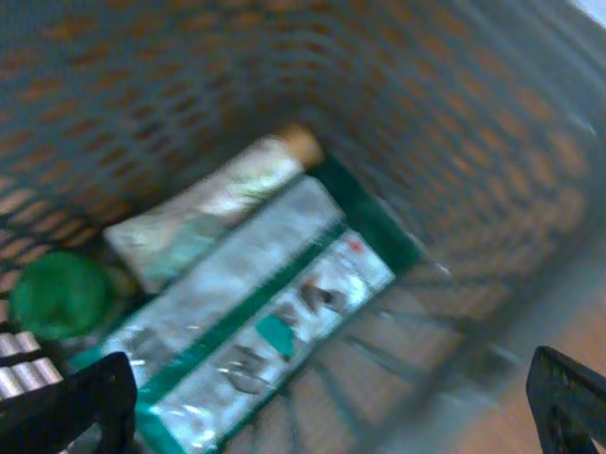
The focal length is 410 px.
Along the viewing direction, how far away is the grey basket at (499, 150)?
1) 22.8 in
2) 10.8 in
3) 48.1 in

2

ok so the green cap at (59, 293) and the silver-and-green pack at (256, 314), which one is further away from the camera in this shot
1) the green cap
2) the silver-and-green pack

2

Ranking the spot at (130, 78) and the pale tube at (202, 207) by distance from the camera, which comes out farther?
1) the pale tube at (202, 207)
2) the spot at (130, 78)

1

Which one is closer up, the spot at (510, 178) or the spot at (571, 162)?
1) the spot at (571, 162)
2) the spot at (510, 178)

1

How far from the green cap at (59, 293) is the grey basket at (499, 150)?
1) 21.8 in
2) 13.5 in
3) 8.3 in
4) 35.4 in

2

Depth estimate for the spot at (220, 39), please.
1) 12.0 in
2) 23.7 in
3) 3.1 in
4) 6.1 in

1

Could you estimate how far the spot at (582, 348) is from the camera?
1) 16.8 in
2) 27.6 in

1

